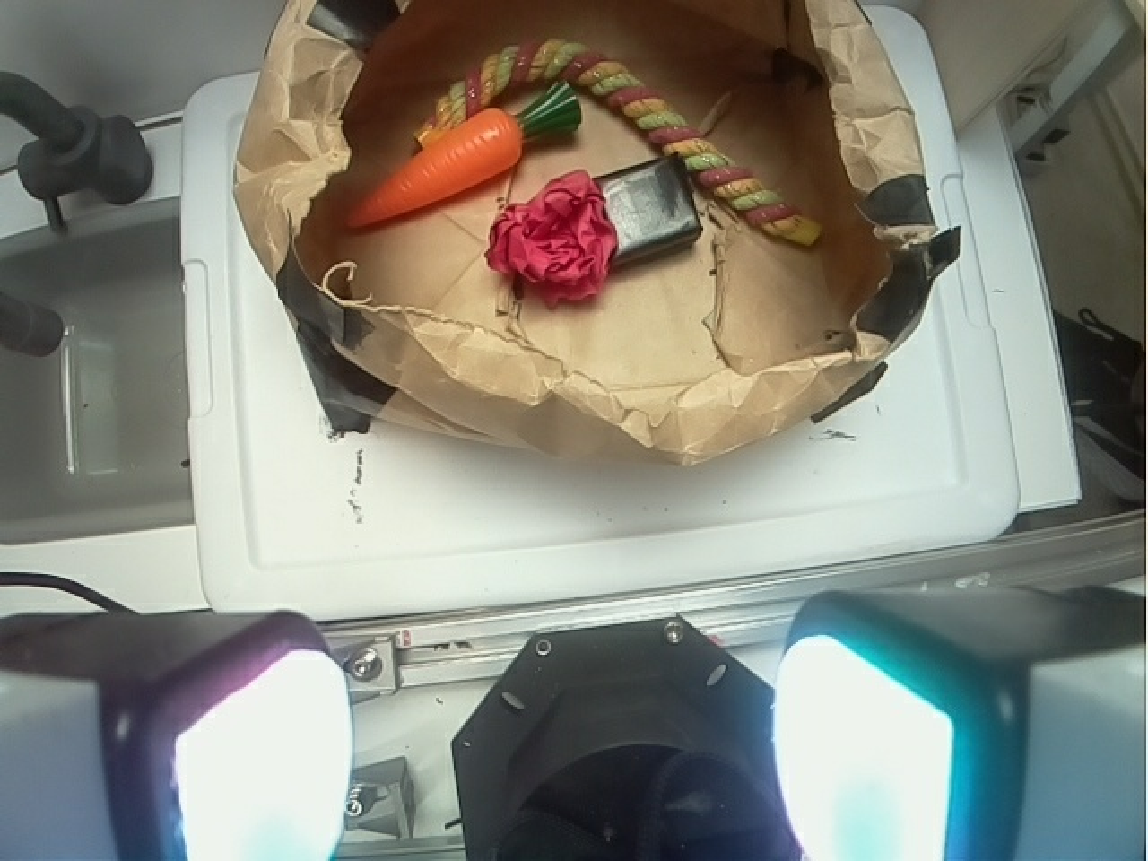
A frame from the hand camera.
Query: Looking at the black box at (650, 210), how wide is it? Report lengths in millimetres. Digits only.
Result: 41
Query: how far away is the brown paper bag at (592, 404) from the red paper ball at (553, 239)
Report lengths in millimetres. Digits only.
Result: 114
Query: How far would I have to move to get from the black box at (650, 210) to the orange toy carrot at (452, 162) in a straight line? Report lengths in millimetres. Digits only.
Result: 99
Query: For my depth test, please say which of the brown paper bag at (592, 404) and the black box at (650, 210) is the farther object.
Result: black box
